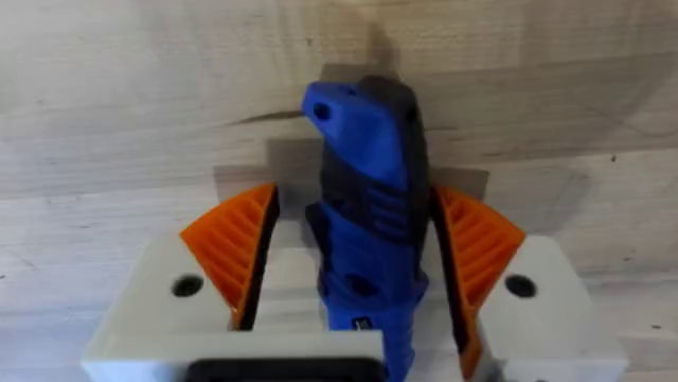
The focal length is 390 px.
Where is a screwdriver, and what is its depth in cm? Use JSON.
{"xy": [364, 212], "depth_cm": 14.0}
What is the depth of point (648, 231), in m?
0.191
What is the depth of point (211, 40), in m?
0.140
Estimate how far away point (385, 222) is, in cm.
16.1
